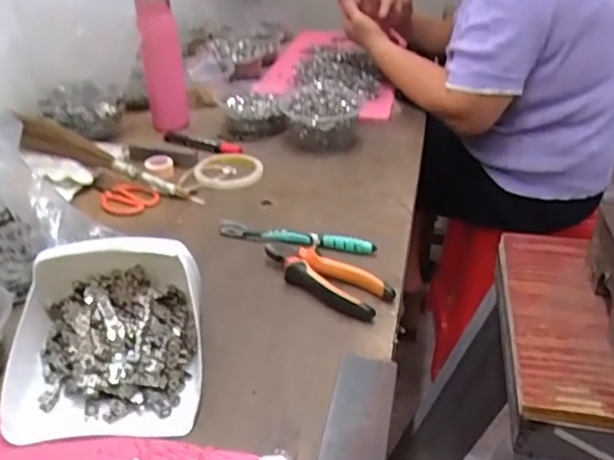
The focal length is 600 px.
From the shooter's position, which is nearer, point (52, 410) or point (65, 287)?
point (52, 410)

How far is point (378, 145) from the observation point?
3.037 ft

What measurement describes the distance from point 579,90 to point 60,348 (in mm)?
946

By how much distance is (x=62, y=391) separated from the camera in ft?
1.621

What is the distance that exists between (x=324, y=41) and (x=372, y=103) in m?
0.428

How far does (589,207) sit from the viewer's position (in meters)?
1.205

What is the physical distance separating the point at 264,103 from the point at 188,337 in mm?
525

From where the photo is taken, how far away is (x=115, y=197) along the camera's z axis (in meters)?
0.792

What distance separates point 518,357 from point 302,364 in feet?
0.711

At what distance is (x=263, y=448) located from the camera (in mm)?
458

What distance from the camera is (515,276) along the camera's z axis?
27.90 inches

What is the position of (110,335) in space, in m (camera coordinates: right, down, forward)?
(-0.164, 0.088, 0.503)

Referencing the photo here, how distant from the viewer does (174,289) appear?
0.582m

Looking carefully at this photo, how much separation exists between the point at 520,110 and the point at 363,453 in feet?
2.754

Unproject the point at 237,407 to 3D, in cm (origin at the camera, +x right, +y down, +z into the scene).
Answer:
(-5.7, 14.6, 49.6)

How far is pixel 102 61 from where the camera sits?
0.985 metres

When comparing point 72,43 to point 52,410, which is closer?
point 52,410

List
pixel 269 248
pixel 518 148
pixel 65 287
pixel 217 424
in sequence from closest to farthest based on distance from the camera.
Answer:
1. pixel 217 424
2. pixel 65 287
3. pixel 269 248
4. pixel 518 148

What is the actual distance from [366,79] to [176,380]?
0.789m

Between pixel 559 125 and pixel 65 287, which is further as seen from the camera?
pixel 559 125

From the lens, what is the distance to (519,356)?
59.3cm

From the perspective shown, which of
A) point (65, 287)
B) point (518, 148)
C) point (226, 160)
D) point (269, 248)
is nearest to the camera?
point (65, 287)

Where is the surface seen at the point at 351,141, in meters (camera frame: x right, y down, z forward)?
(0.070, -0.139, 0.944)
